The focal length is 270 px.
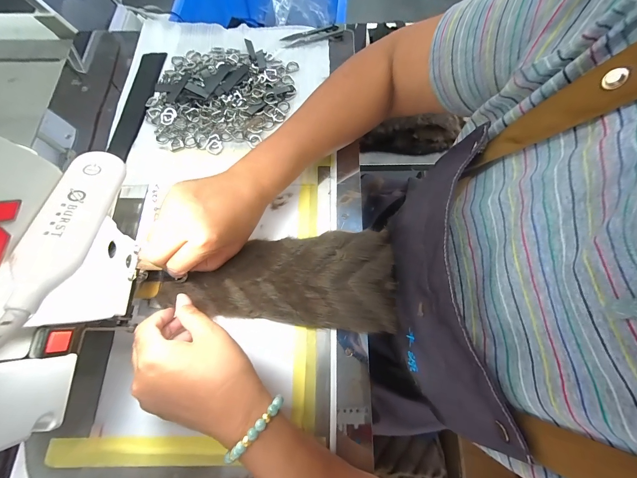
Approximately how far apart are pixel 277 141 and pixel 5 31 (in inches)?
34.60

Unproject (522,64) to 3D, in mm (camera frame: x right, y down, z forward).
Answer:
(146, -125, 194)

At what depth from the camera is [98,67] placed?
1.378ft

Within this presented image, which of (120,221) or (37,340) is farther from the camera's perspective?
(120,221)

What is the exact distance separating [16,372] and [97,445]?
188 millimetres

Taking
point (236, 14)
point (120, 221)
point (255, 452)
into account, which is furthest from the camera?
point (236, 14)

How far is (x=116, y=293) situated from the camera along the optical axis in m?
0.22

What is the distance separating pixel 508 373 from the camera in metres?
0.18

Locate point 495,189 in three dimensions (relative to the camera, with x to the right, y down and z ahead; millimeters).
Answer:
(134, -38, 206)

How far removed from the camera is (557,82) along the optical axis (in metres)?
0.18

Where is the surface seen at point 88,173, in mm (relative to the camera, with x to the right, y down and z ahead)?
(-143, -41, 169)

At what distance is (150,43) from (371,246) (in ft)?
1.55

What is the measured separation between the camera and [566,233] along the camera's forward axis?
170 mm

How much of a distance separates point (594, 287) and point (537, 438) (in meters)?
0.10

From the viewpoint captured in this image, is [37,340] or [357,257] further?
[357,257]

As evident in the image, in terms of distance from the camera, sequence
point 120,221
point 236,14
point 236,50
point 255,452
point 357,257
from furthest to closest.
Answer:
point 236,14 > point 236,50 > point 120,221 > point 357,257 > point 255,452

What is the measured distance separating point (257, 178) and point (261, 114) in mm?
152

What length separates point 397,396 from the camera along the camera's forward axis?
1.394 ft

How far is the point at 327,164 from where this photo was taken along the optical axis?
1.201 feet

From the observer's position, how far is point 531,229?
17.6cm

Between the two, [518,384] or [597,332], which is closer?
[597,332]

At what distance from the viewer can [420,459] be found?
21.61 inches

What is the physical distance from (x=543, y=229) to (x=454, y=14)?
0.675 feet
